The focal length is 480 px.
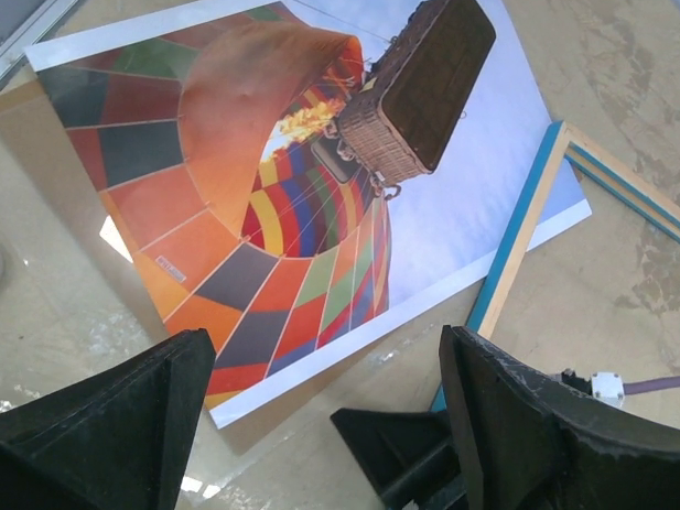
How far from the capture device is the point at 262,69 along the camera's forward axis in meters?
0.38

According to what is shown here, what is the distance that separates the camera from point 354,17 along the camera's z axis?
0.40 metres

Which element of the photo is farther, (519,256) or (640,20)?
(640,20)

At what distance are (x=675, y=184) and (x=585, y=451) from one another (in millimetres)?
561

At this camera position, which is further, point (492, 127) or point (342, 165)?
point (492, 127)

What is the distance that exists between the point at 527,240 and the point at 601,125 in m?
0.17

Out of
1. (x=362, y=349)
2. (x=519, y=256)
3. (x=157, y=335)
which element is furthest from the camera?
(x=519, y=256)

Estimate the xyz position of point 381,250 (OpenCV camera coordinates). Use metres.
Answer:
(0.035, -0.004, 0.397)

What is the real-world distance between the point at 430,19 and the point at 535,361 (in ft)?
1.08

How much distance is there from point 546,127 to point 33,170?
43.5 cm

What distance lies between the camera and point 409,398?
40.0 cm

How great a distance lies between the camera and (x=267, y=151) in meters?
0.37

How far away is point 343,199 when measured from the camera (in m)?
0.39

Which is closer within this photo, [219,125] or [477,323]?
[219,125]

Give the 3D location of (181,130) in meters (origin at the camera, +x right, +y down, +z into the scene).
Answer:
(-0.118, -0.093, 0.355)

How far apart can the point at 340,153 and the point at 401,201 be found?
0.217 feet

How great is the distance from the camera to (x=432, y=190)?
0.41 metres

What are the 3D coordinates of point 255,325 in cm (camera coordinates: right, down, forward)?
(-6.4, 5.4, 36.2)

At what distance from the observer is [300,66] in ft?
1.27

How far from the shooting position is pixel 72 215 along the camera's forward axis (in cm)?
33.2

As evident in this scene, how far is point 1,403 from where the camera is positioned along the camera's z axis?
1.035 feet

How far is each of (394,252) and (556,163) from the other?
0.591 feet

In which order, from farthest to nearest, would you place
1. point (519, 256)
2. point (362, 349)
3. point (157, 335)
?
point (519, 256) → point (362, 349) → point (157, 335)
